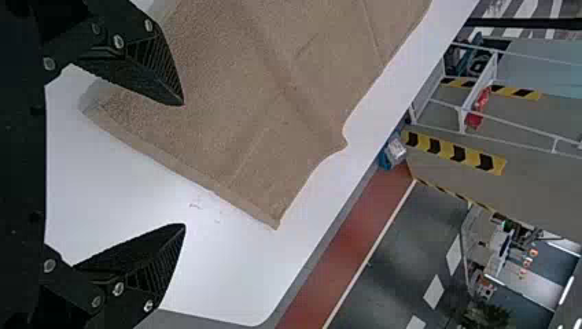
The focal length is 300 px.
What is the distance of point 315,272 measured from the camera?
2.372 meters

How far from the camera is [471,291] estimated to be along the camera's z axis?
1158.7cm

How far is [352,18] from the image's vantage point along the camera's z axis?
458 millimetres

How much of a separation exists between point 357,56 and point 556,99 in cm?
240.4

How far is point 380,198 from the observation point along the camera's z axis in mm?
2755

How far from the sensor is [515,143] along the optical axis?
2.067 meters

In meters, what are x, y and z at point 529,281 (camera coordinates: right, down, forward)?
(8.895, 4.519, 11.240)

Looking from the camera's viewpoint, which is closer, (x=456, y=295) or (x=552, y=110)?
(x=552, y=110)

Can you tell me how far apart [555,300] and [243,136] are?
14.839 m

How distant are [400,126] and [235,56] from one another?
234.8 cm

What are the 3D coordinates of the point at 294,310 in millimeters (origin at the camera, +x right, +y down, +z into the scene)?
(-9, 1166, 2346)

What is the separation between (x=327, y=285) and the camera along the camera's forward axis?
2627mm

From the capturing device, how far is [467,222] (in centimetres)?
608.9

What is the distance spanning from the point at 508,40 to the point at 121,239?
3.218 meters

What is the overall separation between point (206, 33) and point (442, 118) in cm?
245.8

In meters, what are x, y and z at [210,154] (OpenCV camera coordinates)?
(-0.106, -0.011, 0.372)

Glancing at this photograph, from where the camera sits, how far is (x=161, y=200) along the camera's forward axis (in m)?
0.346

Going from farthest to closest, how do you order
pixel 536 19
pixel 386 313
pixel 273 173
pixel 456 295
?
1. pixel 456 295
2. pixel 386 313
3. pixel 536 19
4. pixel 273 173

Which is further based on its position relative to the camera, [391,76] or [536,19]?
[536,19]

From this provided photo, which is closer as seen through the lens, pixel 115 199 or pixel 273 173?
pixel 115 199

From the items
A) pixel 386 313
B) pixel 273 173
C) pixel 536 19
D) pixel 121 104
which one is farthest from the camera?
pixel 386 313

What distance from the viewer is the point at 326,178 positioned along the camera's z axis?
0.566 meters

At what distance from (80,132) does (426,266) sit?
19.134 ft
